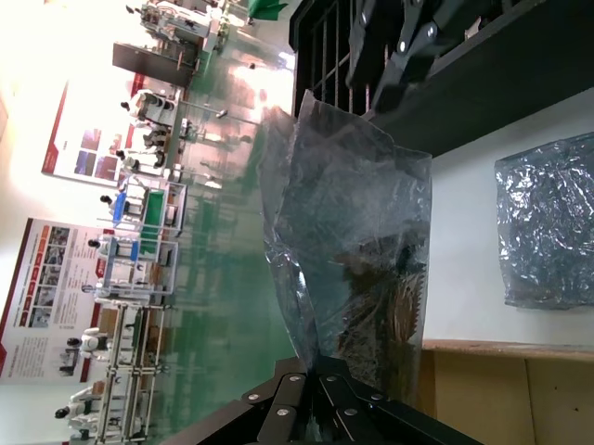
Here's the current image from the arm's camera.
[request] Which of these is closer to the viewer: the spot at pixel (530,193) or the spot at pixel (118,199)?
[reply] spot at pixel (530,193)
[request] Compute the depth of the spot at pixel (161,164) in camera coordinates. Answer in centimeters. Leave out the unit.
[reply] 455.6
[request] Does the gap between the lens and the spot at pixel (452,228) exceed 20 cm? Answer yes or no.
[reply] Yes.
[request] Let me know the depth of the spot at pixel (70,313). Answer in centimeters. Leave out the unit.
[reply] 631.0
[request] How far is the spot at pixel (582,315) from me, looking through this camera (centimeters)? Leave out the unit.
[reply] 33.7
